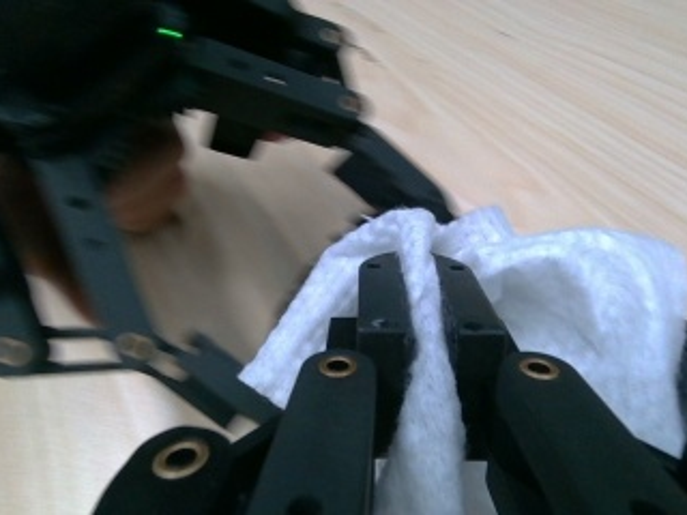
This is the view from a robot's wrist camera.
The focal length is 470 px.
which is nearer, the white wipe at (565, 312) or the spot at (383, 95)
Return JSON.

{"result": "white wipe at (565, 312)"}

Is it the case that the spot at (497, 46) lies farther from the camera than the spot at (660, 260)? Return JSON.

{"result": true}

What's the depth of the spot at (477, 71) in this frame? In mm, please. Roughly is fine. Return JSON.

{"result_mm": 257}

